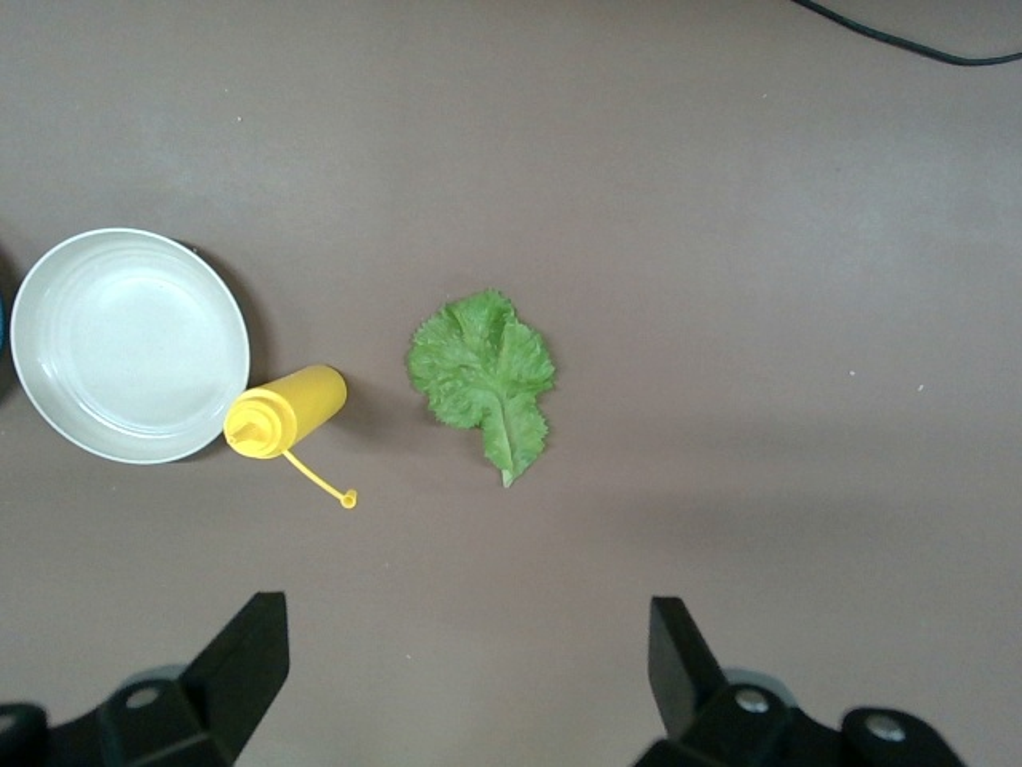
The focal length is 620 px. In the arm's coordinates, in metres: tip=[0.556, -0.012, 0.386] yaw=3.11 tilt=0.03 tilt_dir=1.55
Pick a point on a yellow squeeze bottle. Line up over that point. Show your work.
Yellow squeeze bottle: at (281, 411)
Spot straight below the gripper: (497, 393)
Offset right in the image ≈ -0.139 m
Offset up in the image ≈ 0.010 m, ignoring height (the point only appears below the landing spot because of the viewpoint)
Image right, in the arm's axes = (cos(yaw), sin(yaw)) = (cos(3.11), sin(3.11)) = (-1.000, 0.032)
Image up, in the arm's axes = (-sin(yaw), cos(yaw)) = (-0.032, -1.000)
Move = offset right × image right + offset up × image up = -0.139 × (-1.000, 0.032) + 0.010 × (-0.032, -1.000) = (0.139, -0.014) m
Goal = tip + move = (0.556, -0.012) + (0.139, -0.014) = (0.695, -0.026) m
Length of the move = √(0.139² + (-0.014)²) = 0.140 m
Lined up to begin with (within 0.02 m)? 0.140 ≥ 0.02, so no
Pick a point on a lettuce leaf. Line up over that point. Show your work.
Lettuce leaf: at (481, 366)
Spot straight below the gripper: (497, 393)
Offset right in the image ≈ -0.014 m
Offset up in the image ≈ 0.023 m
Image right, in the arm's axes = (cos(yaw), sin(yaw)) = (cos(3.11), sin(3.11)) = (-1.000, 0.032)
Image up, in the arm's axes = (-sin(yaw), cos(yaw)) = (-0.032, -1.000)
Move = offset right × image right + offset up × image up = -0.014 × (-1.000, 0.032) + 0.023 × (-0.032, -1.000) = (0.013, -0.023) m
Goal = tip + move = (0.556, -0.012) + (0.013, -0.023) = (0.569, -0.035) m
Length of the move = √(0.013² + (-0.023)²) = 0.026 m
Lined up to begin with (within 0.02 m)? 0.026 ≥ 0.02, so no
